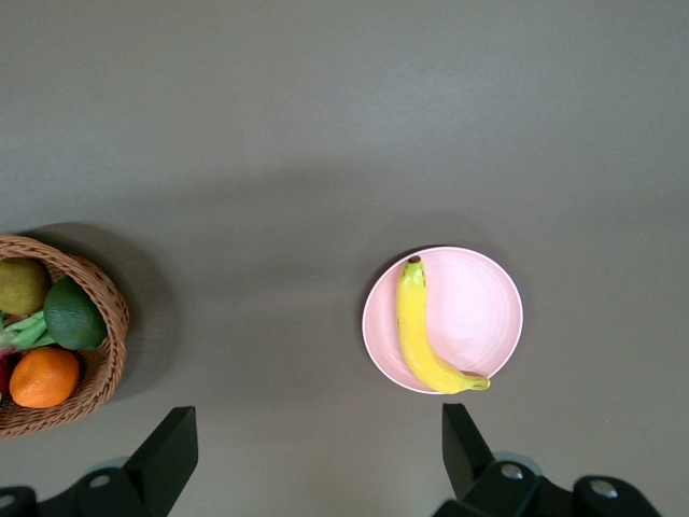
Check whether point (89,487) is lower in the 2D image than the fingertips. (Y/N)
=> Y.
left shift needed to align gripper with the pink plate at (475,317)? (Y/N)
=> N.
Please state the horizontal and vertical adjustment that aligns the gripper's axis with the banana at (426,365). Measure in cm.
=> Right 11.4 cm, then down 11.2 cm.
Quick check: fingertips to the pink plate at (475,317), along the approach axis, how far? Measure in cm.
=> 36.5 cm.
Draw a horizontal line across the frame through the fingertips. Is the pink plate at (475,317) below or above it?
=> Above.
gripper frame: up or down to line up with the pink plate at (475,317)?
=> Down.
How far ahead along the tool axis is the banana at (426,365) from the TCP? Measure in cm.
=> 34.3 cm.
